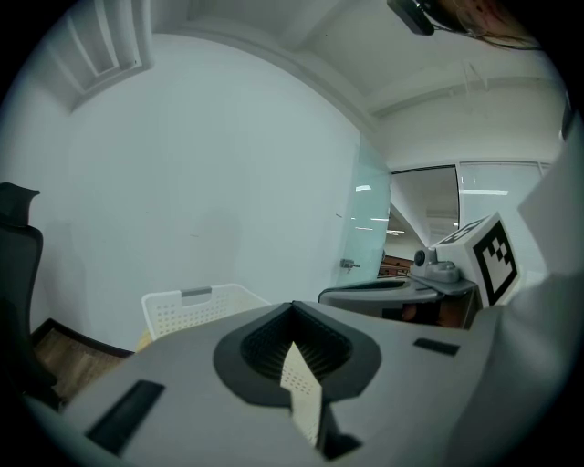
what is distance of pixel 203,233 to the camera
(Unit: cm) 66.5 centimetres.
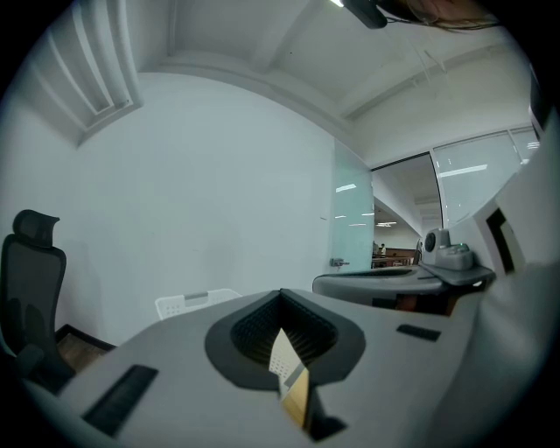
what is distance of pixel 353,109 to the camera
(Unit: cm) 155.7 centimetres.
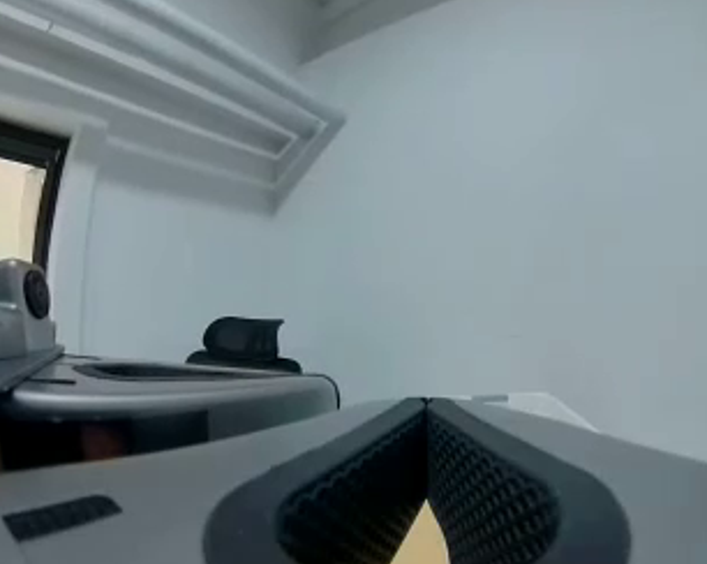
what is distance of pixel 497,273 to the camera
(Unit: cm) 113.7 centimetres.
